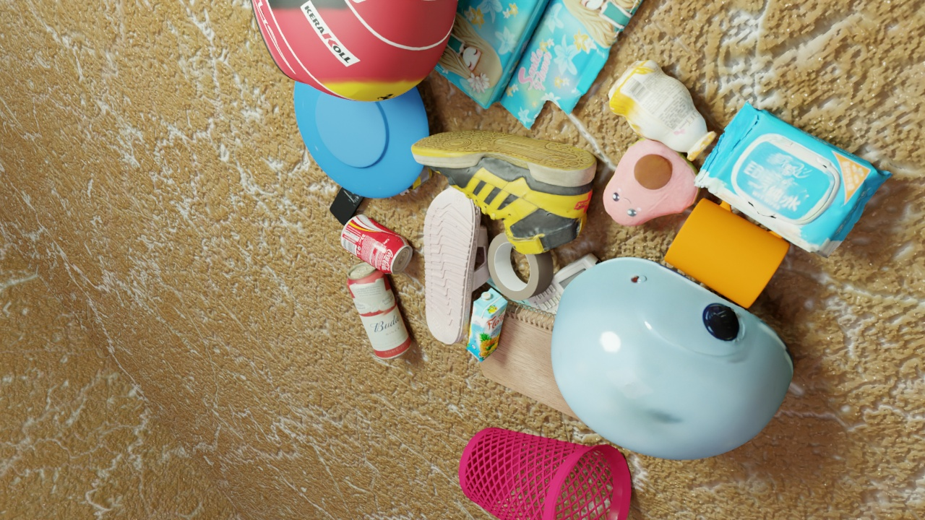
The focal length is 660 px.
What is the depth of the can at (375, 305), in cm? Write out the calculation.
Edge pixels: (359, 263), (397, 357)
Actual size parallel to the image plane ≈ 17.2 cm
Size in the image = √((397 - 359)² + (357 - 263)²) = 101 px
Depth = focal length × actual size / size in the image = 660 × 17.2 / 101 = 112.4 cm
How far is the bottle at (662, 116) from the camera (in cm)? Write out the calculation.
Edge pixels: (622, 73), (705, 148)
Actual size parallel to the image plane ≈ 11.1 cm
Size in the image = √((705 - 622)² + (148 - 73)²) = 112 px
Depth = focal length × actual size / size in the image = 660 × 11.1 / 112 = 65.4 cm
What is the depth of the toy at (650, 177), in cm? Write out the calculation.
Edge pixels: (603, 191), (698, 190)
Actual size parallel to the image plane ≈ 10.2 cm
Size in the image = √((698 - 603)² + (191 - 190)²) = 95 px
Depth = focal length × actual size / size in the image = 660 × 10.2 / 95 = 70.9 cm
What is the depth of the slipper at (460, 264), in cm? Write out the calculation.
Edge pixels: (450, 185), (455, 343)
Actual size parallel to the image plane ≈ 22.6 cm
Size in the image = √((455 - 450)² + (343 - 185)²) = 158 px
Depth = focal length × actual size / size in the image = 660 × 22.6 / 158 = 94.4 cm
